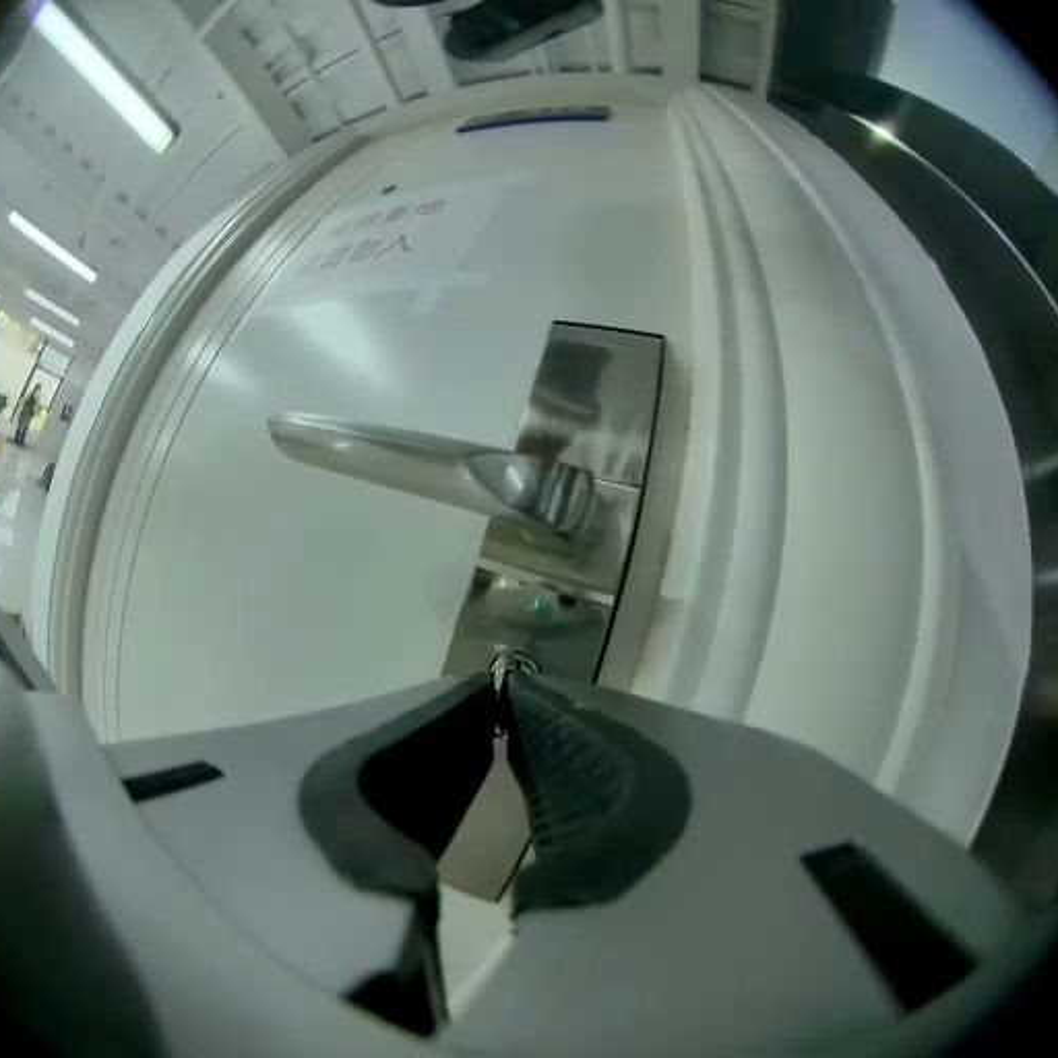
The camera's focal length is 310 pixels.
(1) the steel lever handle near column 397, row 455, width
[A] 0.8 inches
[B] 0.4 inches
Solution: A
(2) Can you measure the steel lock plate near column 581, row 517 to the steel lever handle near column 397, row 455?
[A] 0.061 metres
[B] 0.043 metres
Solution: A
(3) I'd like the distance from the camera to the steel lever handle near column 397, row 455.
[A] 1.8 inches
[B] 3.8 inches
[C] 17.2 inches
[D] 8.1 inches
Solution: B
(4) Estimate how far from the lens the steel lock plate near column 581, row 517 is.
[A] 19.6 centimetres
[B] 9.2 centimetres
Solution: B
